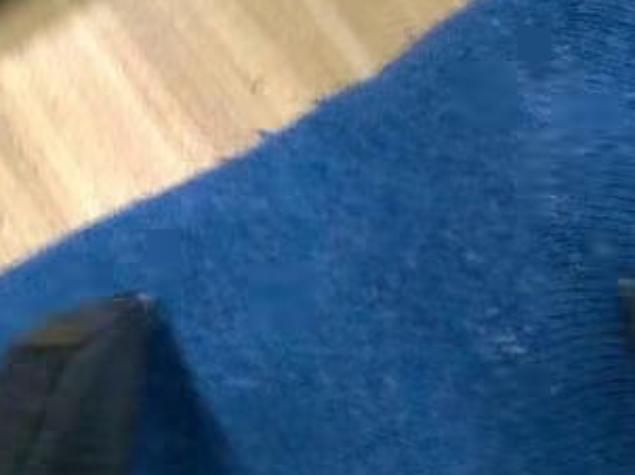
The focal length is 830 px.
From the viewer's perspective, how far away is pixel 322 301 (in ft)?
0.358

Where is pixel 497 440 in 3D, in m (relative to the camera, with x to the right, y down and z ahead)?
(0.022, 0.025, 0.103)

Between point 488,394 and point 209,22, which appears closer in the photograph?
point 488,394

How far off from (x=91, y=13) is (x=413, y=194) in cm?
7.5

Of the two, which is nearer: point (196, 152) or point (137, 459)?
point (137, 459)

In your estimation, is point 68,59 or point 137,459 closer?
point 137,459

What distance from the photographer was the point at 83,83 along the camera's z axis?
5.76 inches

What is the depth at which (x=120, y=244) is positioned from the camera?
11.4cm

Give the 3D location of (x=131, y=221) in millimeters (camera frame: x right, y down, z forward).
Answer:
(-27, -2, 116)

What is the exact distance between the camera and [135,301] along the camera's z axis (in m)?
0.106

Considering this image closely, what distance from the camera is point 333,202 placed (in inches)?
4.52

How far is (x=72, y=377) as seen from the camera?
0.257 feet

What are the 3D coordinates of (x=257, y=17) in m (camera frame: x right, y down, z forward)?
(-0.011, -0.040, 0.150)

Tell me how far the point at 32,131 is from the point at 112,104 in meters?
0.015

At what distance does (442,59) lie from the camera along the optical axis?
0.121 meters

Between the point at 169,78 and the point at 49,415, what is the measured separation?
3.39 inches

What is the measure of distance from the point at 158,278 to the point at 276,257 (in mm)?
16

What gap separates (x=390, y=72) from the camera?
12.4cm

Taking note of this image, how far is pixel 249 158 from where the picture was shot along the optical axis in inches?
4.65

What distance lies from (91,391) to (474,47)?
0.239ft

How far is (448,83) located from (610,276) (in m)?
0.035
